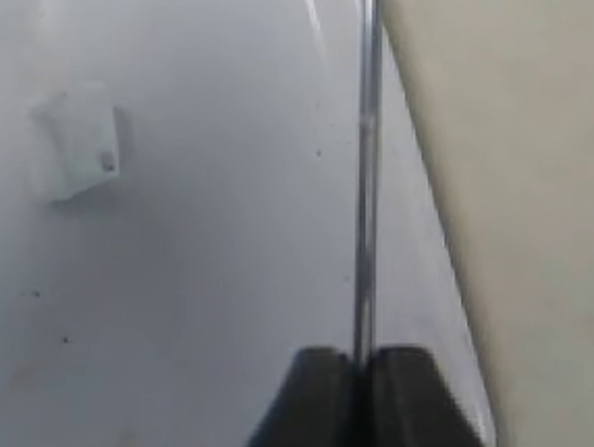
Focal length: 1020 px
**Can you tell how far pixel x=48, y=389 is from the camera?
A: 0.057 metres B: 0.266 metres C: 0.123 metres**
B

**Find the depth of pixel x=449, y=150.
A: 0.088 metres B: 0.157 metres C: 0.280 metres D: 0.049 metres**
C

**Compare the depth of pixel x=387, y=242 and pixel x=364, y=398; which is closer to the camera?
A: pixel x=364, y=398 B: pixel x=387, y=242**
A

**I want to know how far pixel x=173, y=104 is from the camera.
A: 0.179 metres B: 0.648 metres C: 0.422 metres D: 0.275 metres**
D

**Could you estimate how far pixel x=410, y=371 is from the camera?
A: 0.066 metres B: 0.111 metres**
B

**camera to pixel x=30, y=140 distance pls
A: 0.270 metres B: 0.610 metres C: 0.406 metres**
A

